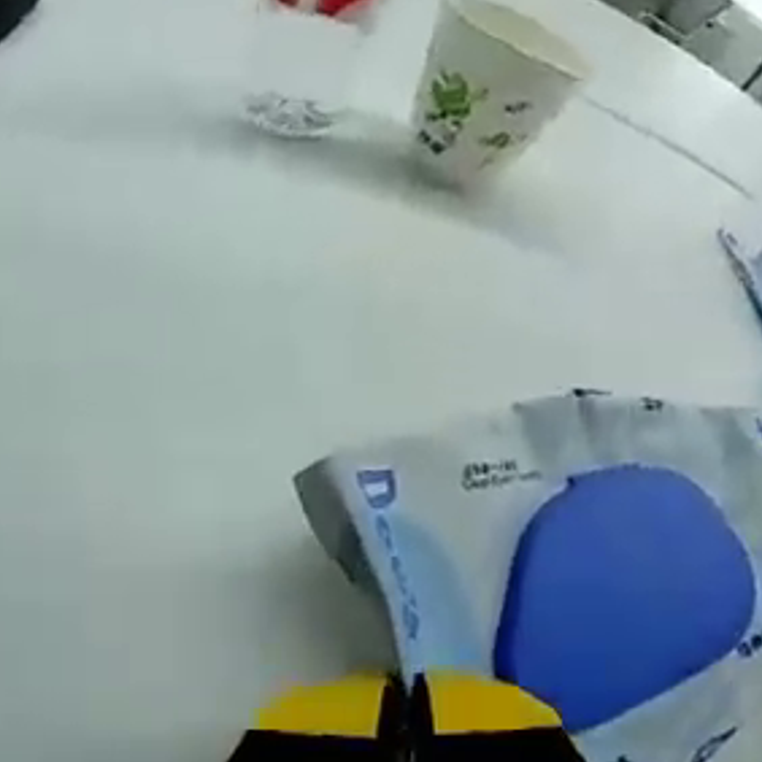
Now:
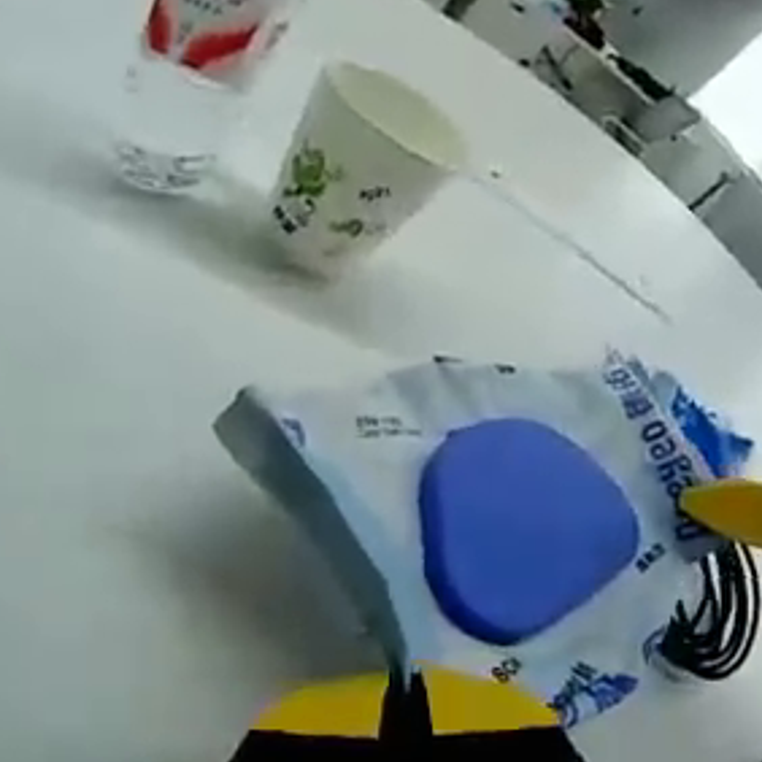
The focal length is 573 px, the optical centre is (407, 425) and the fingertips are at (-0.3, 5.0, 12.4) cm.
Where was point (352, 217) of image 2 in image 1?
[499, 131]
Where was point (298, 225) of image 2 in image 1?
[446, 145]
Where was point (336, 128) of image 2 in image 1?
[470, 54]
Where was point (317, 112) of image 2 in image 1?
[446, 42]
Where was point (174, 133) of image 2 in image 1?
[307, 79]
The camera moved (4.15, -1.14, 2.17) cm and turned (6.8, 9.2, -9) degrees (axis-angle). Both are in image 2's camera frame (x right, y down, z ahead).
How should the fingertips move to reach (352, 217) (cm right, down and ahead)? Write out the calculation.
Match in image 1: (499, 131)
Lens distortion: too large to triangulate
Estimated depth: about 22.0 cm
Right of the camera: about -2.2 cm
Down from the camera: about -8.4 cm
Offset = (right, down, depth) - fingertips = (-2.2, -8.4, 22.0) - (-0.3, 5.0, 12.4) = (-1.9, -13.4, 9.6) cm
Between the fingers? no
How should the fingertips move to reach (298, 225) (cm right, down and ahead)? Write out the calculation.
Match in image 1: (446, 145)
Lens distortion: too large to triangulate
Estimated depth: about 22.9 cm
Right of the camera: about -4.6 cm
Down from the camera: about -8.5 cm
Offset = (right, down, depth) - fingertips = (-4.6, -8.5, 22.9) - (-0.3, 5.0, 12.4) = (-4.3, -13.5, 10.5) cm
Between the fingers? no
